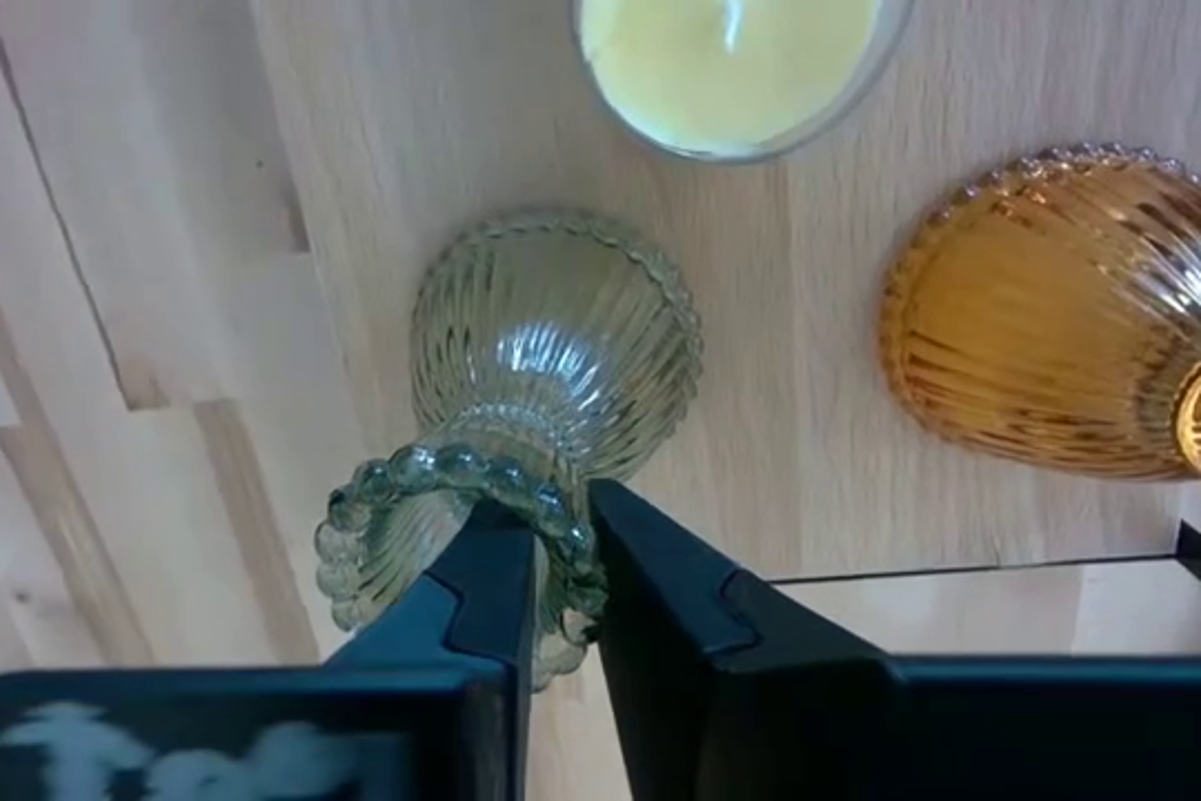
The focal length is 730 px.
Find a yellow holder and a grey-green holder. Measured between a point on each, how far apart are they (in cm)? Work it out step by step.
Yellow holder: pixel (1041, 323), depth ≈ 13.3 cm
Grey-green holder: pixel (541, 390), depth ≈ 12.6 cm
Gap in the image plane ≈ 9.4 cm
Depth gap = 13.3 - 12.6 = 0.7 cm
Total distance = sqrt(gap in the image plane^2 + depth gap^2) = sqrt(9.4^2 + 0.7^2) = 9.4 cm
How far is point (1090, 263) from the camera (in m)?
0.128
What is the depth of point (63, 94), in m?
0.214
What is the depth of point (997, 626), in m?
0.191
